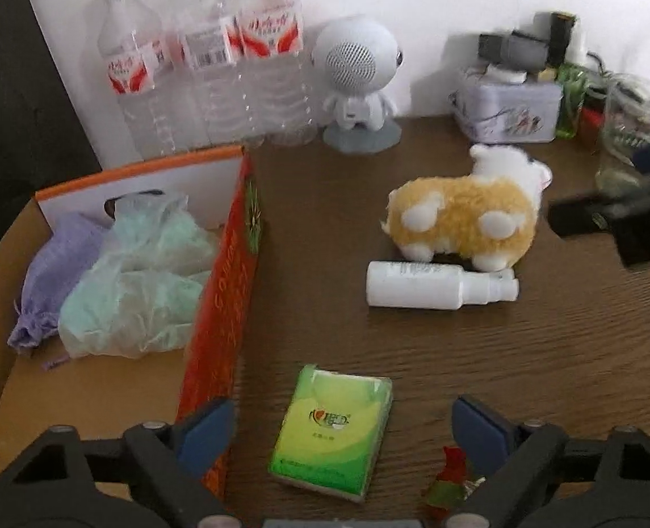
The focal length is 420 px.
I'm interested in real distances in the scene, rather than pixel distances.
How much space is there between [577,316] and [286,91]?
0.332m

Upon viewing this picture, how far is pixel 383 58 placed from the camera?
0.361 m

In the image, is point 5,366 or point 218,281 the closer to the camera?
point 218,281

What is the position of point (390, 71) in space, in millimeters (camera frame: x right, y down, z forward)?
(60, -184, 373)

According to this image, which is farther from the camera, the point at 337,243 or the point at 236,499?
the point at 337,243

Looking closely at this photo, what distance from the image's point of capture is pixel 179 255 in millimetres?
280

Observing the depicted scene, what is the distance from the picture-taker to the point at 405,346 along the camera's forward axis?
0.848 feet

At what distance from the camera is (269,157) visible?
17.43 inches

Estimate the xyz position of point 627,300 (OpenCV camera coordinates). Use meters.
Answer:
(0.222, 0.023, 0.255)

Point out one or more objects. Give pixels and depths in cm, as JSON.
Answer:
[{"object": "white spray bottle", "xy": [436, 286], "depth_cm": 25.9}, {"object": "pale green bag", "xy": [138, 286], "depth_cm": 26.0}, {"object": "small red-green wrapper", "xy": [448, 479], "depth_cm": 16.5}, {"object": "purple pouch", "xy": [53, 280], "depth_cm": 29.6}, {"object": "plush dog", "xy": [465, 215], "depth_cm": 26.5}, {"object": "green tissue pack", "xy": [332, 431], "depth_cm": 20.5}]

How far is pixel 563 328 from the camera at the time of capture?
0.249 m

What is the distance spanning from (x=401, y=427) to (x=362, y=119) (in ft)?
1.013

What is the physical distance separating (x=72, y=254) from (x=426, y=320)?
0.283 m

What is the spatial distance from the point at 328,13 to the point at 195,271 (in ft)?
0.992

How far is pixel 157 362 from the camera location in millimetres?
271

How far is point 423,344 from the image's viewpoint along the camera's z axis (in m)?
0.258

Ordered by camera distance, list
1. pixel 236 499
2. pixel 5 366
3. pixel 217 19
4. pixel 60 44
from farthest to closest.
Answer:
pixel 60 44 → pixel 217 19 → pixel 5 366 → pixel 236 499

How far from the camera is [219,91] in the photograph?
1.307 ft
